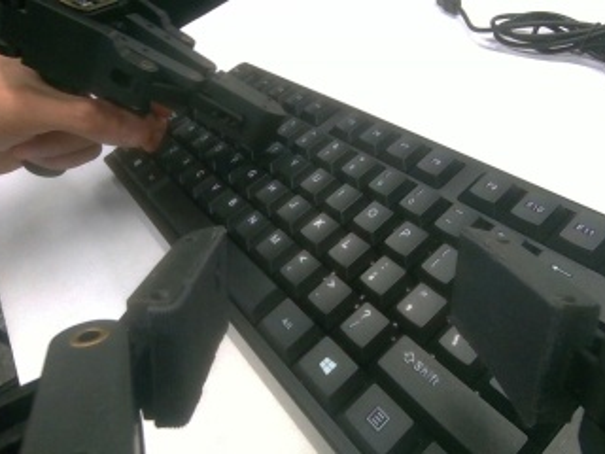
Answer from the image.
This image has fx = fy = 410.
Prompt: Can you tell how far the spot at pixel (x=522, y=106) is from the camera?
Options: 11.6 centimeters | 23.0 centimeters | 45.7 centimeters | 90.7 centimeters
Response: 23.0 centimeters

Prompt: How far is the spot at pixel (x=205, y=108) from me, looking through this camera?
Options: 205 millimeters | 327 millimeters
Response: 205 millimeters

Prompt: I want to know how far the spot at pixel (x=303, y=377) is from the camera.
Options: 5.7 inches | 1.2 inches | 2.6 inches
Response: 5.7 inches

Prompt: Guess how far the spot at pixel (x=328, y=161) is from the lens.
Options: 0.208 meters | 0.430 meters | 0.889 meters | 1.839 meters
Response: 0.208 meters

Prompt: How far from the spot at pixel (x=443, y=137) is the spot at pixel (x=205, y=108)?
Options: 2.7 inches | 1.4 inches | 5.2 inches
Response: 5.2 inches

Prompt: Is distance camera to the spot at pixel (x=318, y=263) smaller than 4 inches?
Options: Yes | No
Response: No

